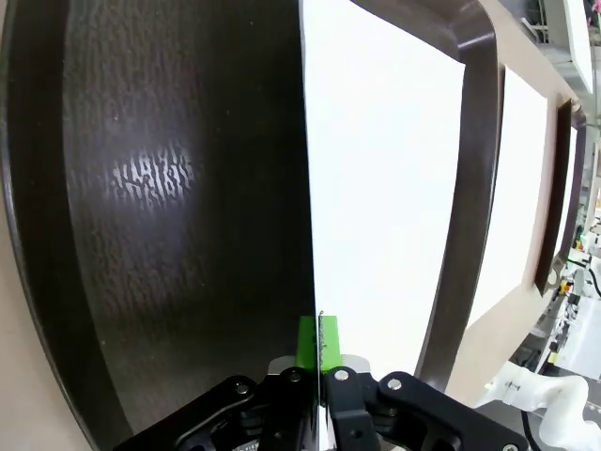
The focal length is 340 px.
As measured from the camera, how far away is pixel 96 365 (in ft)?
0.39

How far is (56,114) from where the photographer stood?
90 mm

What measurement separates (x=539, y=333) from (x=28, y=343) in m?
2.91

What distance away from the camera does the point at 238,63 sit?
0.13m

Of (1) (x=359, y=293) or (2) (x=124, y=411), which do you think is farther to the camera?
(1) (x=359, y=293)

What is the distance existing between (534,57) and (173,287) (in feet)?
1.71

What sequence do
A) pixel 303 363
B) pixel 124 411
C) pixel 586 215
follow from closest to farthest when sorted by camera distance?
pixel 303 363
pixel 124 411
pixel 586 215

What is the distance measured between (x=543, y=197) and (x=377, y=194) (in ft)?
1.53

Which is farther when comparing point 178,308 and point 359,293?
point 359,293

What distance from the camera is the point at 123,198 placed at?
0.370 feet

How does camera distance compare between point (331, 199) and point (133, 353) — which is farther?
point (331, 199)

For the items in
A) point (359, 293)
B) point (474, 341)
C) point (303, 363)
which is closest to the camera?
point (303, 363)

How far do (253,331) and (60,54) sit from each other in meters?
0.15

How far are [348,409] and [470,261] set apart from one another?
22.3 cm

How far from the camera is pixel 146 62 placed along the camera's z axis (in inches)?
4.15

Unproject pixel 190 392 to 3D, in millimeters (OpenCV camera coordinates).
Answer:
(-55, 80, 149)

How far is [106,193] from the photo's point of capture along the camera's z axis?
0.11 meters

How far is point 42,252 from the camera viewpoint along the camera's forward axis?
9.8 cm

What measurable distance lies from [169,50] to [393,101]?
129mm

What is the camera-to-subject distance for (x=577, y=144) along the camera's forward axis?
61.5 centimetres

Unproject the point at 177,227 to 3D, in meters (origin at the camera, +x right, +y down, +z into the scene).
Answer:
(-0.049, -0.001, 0.130)

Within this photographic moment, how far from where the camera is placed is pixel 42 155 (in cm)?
9.1

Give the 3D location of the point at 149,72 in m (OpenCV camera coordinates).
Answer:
(-0.055, -0.058, 0.107)
